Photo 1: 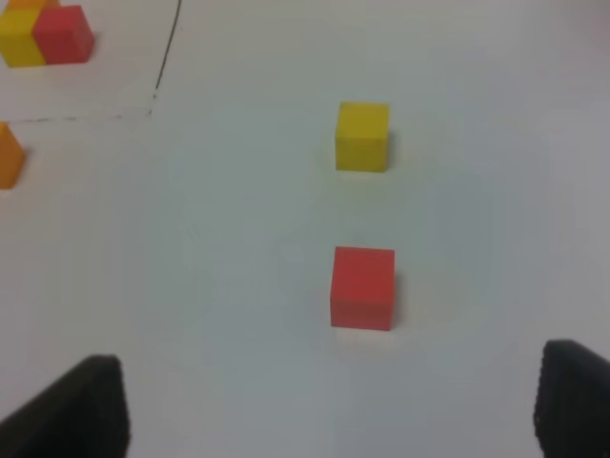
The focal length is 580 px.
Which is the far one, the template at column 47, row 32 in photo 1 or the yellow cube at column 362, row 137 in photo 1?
The template.
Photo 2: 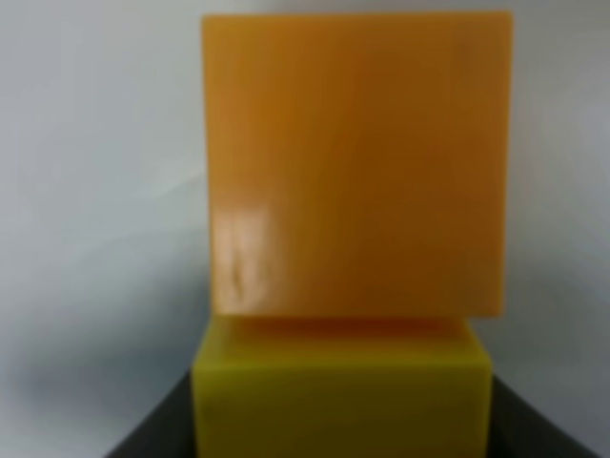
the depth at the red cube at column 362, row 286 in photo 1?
Around 14.7 in.
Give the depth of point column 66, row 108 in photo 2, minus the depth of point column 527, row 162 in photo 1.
-13.9 in.
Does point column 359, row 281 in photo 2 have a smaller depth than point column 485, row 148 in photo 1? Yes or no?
Yes.
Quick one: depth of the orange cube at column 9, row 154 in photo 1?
Around 19.1 in.
